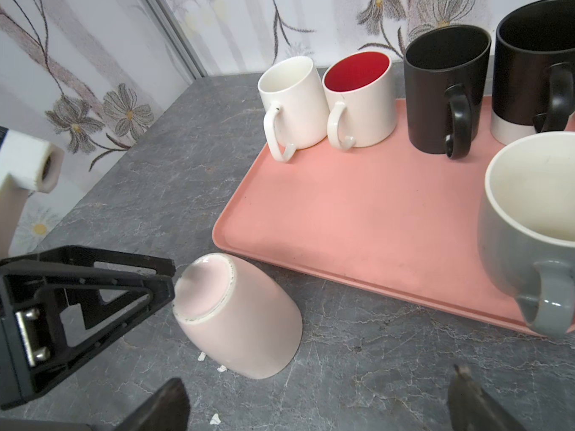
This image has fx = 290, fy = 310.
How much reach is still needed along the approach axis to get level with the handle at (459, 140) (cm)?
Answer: 21.7
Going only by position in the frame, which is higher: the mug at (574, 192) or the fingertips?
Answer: The mug at (574, 192)
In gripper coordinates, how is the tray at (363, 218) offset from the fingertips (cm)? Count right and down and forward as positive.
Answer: [5.6, 4.6, 23.2]
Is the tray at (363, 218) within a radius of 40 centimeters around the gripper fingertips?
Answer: Yes
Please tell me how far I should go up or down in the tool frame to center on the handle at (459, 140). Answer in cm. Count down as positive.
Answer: -3.6
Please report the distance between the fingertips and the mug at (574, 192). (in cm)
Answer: 21.7
